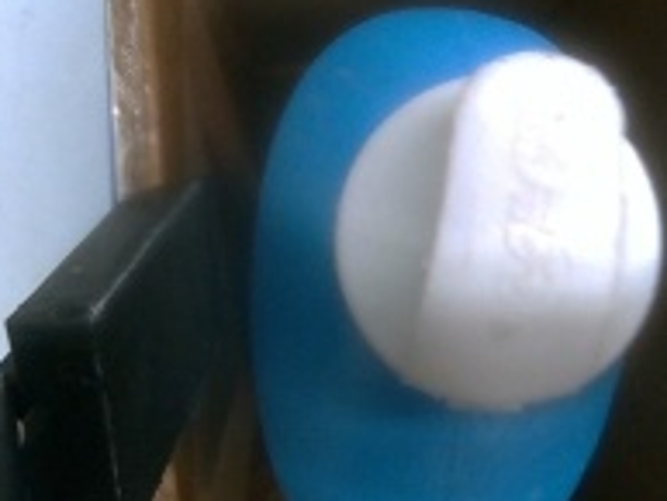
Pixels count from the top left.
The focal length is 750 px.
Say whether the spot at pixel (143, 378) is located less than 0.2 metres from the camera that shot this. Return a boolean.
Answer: true
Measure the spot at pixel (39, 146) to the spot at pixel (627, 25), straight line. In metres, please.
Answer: 0.205 metres
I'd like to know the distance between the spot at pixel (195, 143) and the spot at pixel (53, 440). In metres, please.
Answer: 0.060 metres
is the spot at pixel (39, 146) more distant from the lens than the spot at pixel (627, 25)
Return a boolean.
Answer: true
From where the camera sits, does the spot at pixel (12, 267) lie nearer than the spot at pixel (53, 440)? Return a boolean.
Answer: false
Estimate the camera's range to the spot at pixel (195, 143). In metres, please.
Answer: 0.119 metres
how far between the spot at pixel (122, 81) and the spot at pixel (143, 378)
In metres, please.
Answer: 0.044 metres
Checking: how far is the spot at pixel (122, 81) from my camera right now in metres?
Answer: 0.101 metres
